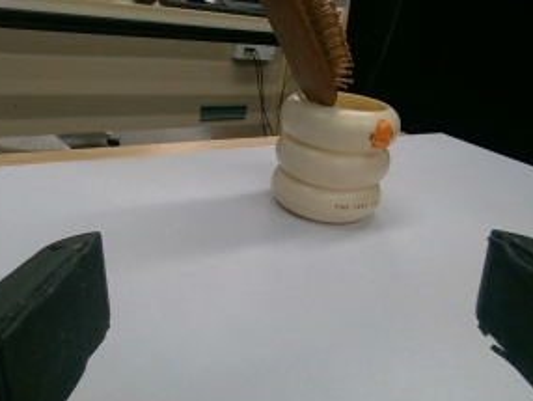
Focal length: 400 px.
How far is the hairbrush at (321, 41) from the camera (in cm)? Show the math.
Physical span ≈ 4.4 cm
Edges: (287, 57), (343, 32)
Span in the image = √((343 - 287)² + (57 - 32)²) = 61 px
Depth = focal length × physical span / span in the image = 400 × 4.4 / 61 = 28.9 cm
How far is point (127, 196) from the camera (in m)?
0.358
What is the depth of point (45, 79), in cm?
126.9
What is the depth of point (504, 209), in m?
0.436
